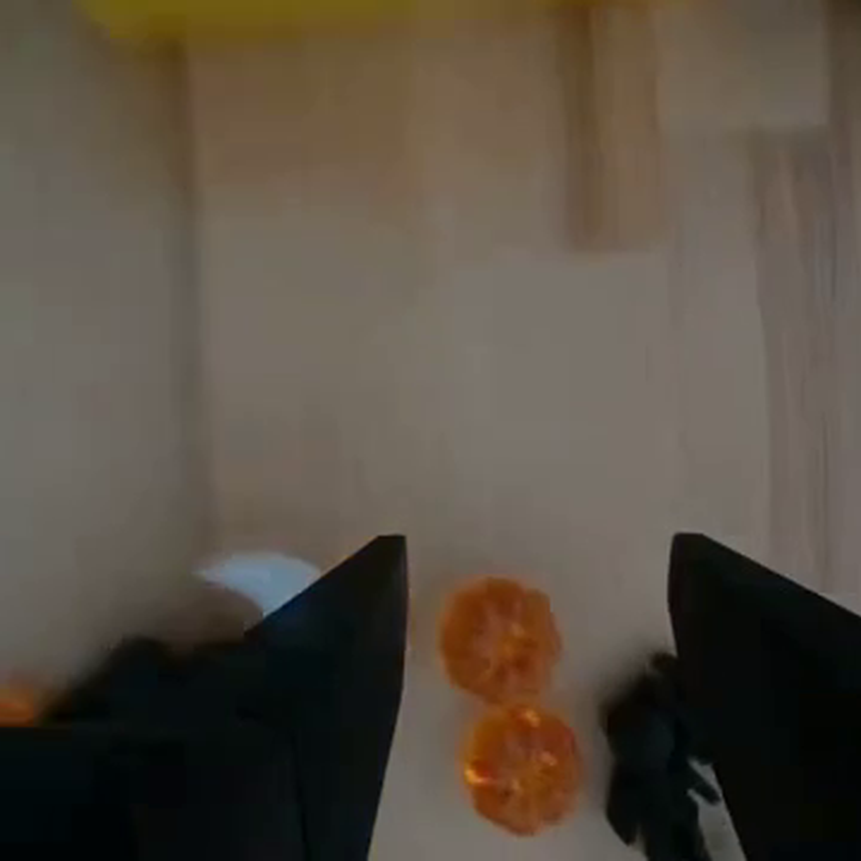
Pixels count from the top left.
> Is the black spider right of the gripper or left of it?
Right.
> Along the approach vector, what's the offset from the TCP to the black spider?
Around 2.2 centimeters.
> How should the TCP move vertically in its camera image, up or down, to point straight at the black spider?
Down.
